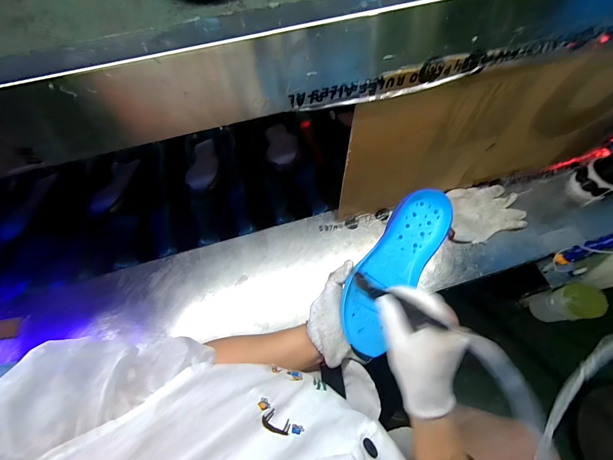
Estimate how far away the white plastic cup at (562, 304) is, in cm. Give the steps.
Opposite edges: (528, 307), (607, 298)
Real size: about 18.4 cm
Size in the image = sqrt((607 - 528)^2 + (307 - 298)^2) = 80 px
Focal length: about 280 px
Distance from the camera = focal length * real size / size in the image = 280 * 18.4 / 80 = 64.4 cm
